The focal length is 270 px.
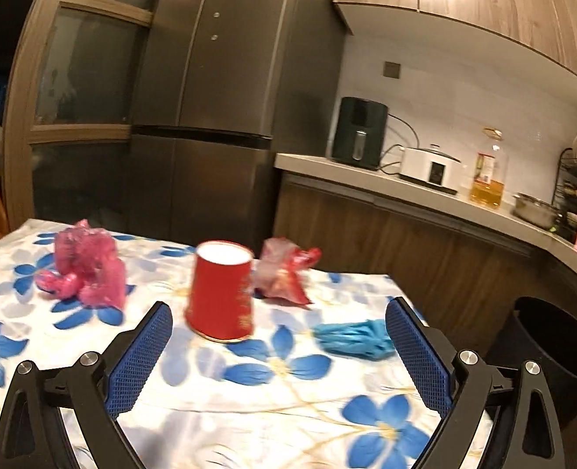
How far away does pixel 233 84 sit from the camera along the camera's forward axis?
724mm

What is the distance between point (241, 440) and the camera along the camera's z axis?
14.3cm

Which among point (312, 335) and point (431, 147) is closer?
point (312, 335)

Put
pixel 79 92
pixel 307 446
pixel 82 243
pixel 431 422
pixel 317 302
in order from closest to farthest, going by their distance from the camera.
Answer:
pixel 307 446 → pixel 431 422 → pixel 82 243 → pixel 317 302 → pixel 79 92

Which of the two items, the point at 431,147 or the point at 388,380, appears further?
the point at 431,147

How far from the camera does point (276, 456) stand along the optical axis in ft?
0.443

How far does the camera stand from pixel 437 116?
1.065 m

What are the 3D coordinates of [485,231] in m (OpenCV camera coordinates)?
(0.601, -0.006, 0.650)

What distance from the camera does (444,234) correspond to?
2.327 ft

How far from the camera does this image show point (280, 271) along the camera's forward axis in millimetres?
319

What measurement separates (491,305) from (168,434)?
93.9cm

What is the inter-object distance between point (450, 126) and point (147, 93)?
54.70 inches

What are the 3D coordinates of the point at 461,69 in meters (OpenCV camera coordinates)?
(0.880, -0.820, 0.936)

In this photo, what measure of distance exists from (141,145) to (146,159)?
7.1 centimetres

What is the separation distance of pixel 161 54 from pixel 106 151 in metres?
0.499

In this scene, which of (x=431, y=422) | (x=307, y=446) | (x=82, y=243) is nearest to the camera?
(x=307, y=446)

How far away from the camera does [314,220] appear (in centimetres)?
87.4

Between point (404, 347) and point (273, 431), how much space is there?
0.432ft

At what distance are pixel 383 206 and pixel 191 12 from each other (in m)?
1.018

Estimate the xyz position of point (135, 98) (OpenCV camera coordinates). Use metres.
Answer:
(-0.678, -0.604, 0.933)

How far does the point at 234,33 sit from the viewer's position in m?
0.674

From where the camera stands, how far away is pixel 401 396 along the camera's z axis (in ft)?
0.670

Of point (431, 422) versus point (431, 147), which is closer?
point (431, 422)
